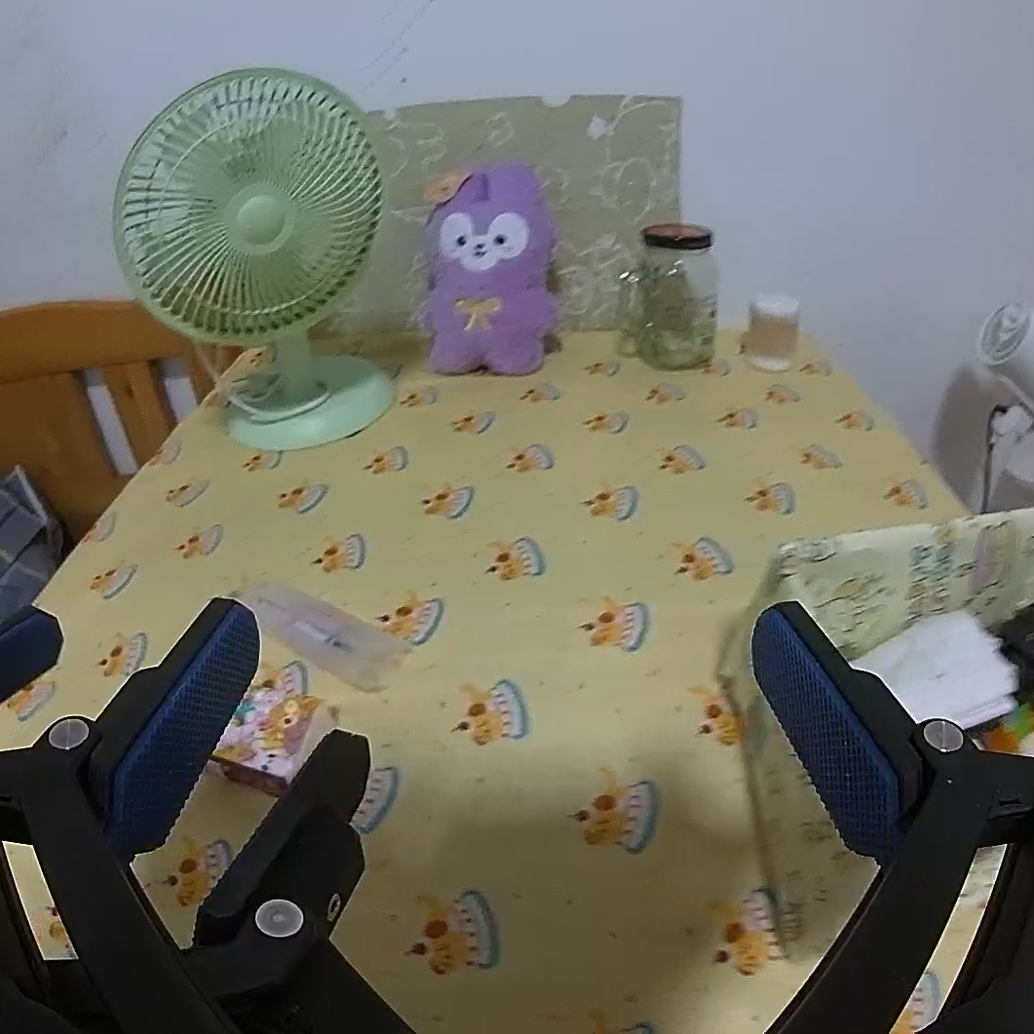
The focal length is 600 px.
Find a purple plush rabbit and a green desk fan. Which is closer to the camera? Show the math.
Purple plush rabbit: pixel (489, 310), depth ≈ 58.8 cm
Green desk fan: pixel (251, 191), depth ≈ 36.9 cm
Compare the depths: 36.9 < 58.8
Closer: green desk fan
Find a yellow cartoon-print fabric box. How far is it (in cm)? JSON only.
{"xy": [862, 587], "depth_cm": 22.5}
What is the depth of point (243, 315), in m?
0.427
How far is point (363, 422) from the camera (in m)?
0.547
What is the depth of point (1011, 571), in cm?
22.1
